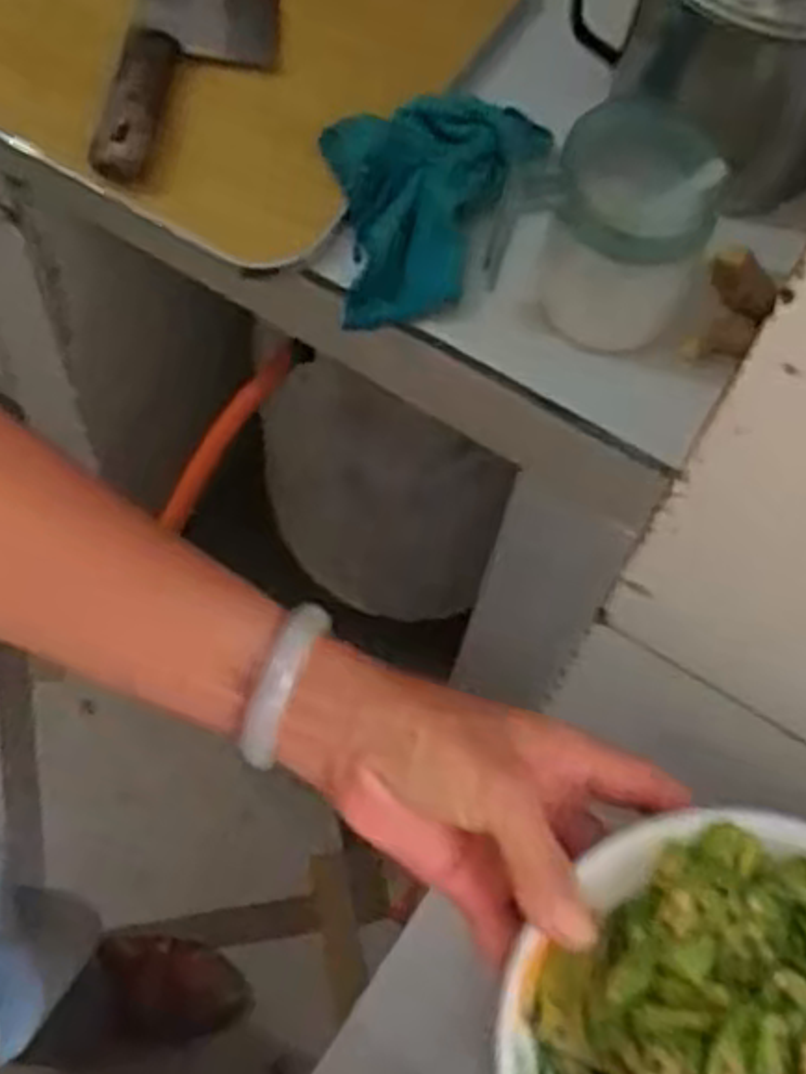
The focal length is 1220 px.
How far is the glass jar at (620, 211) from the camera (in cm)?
61.1
